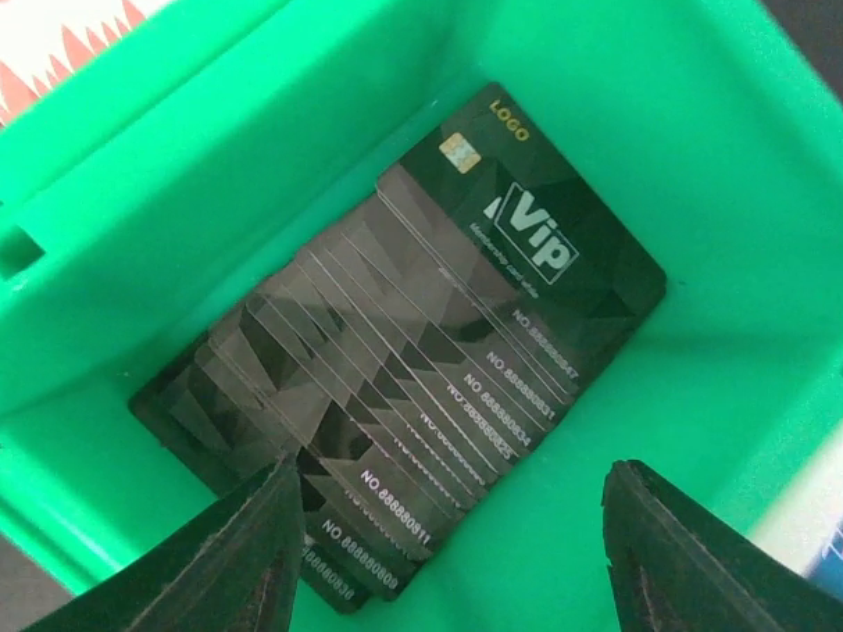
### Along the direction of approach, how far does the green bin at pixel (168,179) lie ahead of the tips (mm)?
14 millimetres

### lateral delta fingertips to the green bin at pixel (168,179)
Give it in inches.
1.9 inches left

